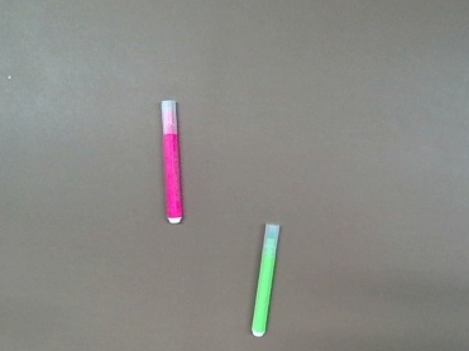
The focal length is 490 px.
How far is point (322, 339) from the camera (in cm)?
58.3
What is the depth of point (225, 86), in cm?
53.0
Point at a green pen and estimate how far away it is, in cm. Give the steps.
Position in the image: (264, 279)
Opposite edges: (257, 336), (273, 224)
Apparent size = sqrt((273 - 257)^2 + (336 - 224)^2) = 113 px
Physical size ≈ 13.5 cm
Distance = focal length * physical size / apparent size = 490 * 13.5 / 113 = 58.5 cm
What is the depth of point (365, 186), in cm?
55.0
